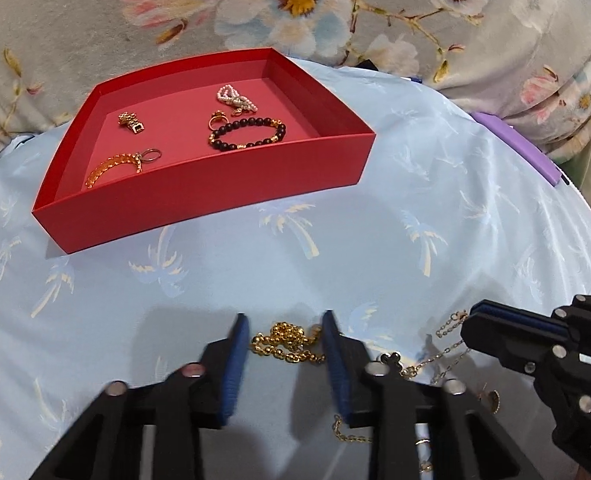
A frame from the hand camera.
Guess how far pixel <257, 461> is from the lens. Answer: Around 82 millimeters.
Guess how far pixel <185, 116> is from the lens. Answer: Around 255 millimeters.
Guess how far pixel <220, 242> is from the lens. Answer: Around 161 millimeters.
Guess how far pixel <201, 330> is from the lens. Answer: Around 122 millimeters.
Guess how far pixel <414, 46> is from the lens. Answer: Around 379 millimeters.
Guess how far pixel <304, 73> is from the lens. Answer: Around 239 millimeters.
